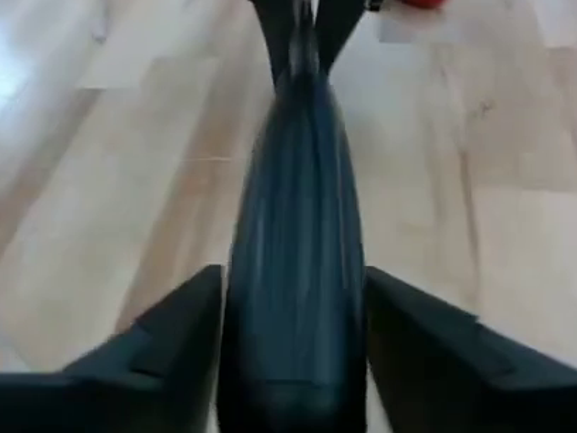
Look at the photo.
(1) What's the camera's distance to point (482, 9) in cm? A rough figure will do.
Solution: 28 centimeters
(2) Find the difference in distance from the camera, point (424, 40) versus point (126, 200). (Unit: cm) A rough figure will do.
Solution: 6 centimeters
(3) What's the distance to point (115, 113) from the camera position in cm? A rough figure will do.
Solution: 25 centimeters
(4) Looking at this photo, what's the depth of point (429, 136) in cm? A rough figure will do.
Solution: 22 centimeters
(5) How far does the camera sit from point (71, 312) in cm? A rough figure will do.
Solution: 18 centimeters
(6) need distance point (126, 200) to point (482, 9)
(Unit: cm) A rough figure will do.
Solution: 24 centimeters
(7) dist point (429, 136) to point (71, 312) in cm? A rough figure will do.
Solution: 18 centimeters
